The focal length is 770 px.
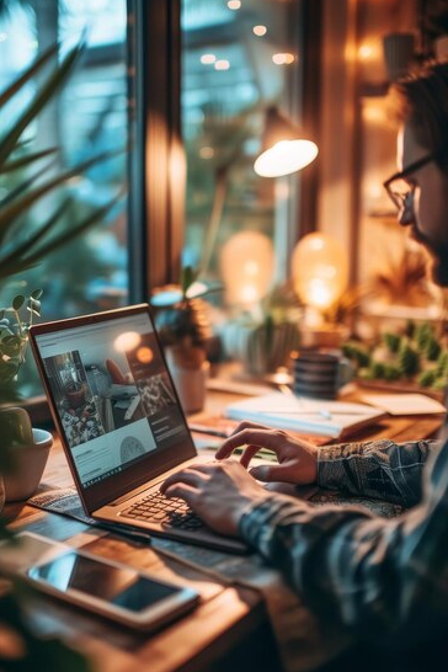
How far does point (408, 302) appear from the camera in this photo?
263 centimetres

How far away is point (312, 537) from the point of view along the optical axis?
0.94m

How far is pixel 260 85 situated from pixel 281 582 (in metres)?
2.11

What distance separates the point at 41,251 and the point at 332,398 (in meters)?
1.06

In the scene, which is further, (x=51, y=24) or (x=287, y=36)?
(x=287, y=36)

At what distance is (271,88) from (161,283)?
3.45 ft

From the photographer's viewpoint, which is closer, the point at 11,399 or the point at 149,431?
the point at 11,399

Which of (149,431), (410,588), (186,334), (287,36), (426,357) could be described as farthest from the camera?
(287,36)

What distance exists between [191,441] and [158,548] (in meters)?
0.40

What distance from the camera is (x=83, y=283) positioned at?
8.26 feet

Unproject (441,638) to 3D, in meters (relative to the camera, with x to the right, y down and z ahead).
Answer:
(0.27, 0.38, 0.96)

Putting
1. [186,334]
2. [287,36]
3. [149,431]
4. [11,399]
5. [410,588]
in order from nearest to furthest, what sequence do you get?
[11,399], [410,588], [149,431], [186,334], [287,36]

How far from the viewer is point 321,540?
36.7 inches

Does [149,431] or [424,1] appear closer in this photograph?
[149,431]

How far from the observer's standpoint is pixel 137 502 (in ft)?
3.90

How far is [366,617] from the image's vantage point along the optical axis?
2.84 feet

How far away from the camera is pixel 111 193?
2734 mm

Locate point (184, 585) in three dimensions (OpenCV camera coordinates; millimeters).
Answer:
(-49, 307, 946)

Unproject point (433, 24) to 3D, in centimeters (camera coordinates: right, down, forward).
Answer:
(65, -96, 237)

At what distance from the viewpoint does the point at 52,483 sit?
1.32 meters

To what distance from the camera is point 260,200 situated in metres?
2.84

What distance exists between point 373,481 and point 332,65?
1860mm

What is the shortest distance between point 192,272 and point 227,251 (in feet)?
2.65
